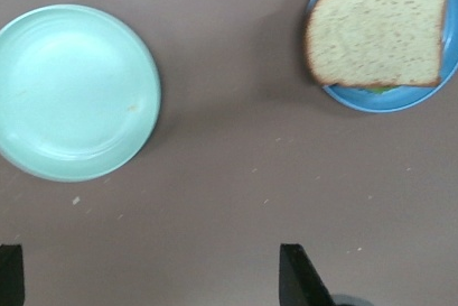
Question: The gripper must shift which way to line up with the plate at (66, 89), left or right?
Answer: left

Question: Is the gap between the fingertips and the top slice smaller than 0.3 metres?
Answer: nope

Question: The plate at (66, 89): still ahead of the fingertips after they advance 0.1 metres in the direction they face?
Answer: yep

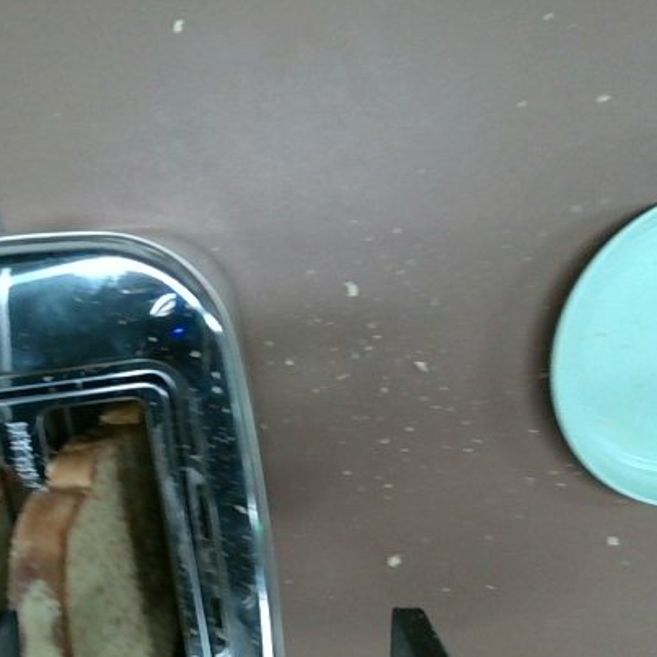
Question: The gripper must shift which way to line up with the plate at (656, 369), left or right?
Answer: right

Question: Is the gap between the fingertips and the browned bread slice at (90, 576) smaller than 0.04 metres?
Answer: nope

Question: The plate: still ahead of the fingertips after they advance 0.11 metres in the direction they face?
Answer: yep

